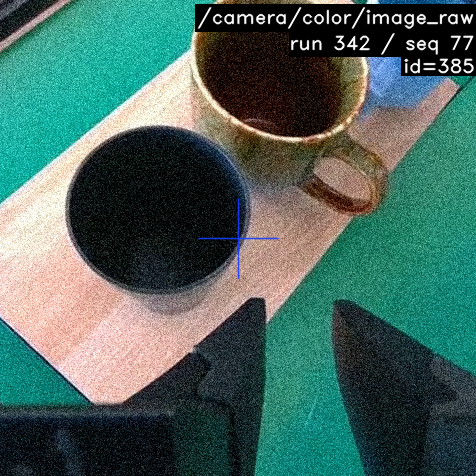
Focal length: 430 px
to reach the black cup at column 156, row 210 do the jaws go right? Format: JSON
{"estimate": false}

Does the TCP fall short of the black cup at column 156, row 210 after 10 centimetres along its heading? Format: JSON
{"estimate": true}

